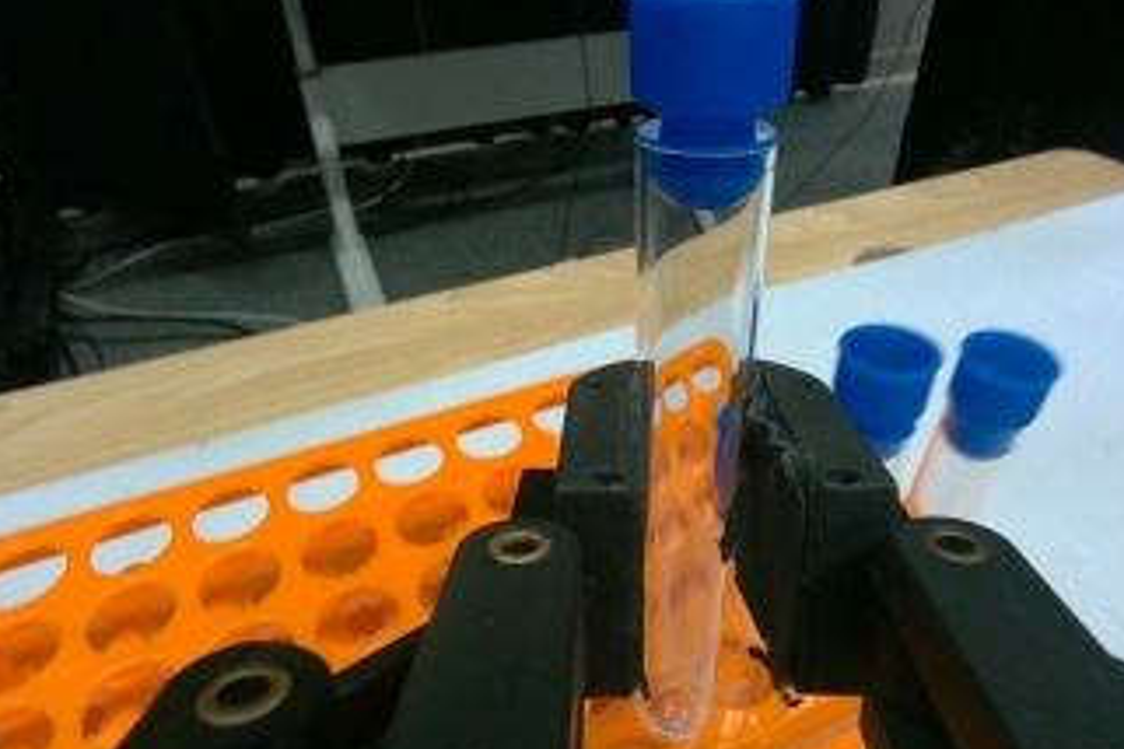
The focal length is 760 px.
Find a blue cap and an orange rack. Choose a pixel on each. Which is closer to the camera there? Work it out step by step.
Blue cap: pixel (1010, 369), depth ≈ 12.9 cm
Orange rack: pixel (43, 624), depth ≈ 16.5 cm
Depths: 12.9 < 16.5
Closer: blue cap
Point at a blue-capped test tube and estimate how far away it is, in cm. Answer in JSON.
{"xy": [709, 26], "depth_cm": 5.6}
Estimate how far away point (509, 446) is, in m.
0.212
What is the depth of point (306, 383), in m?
0.338
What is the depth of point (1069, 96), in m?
1.156
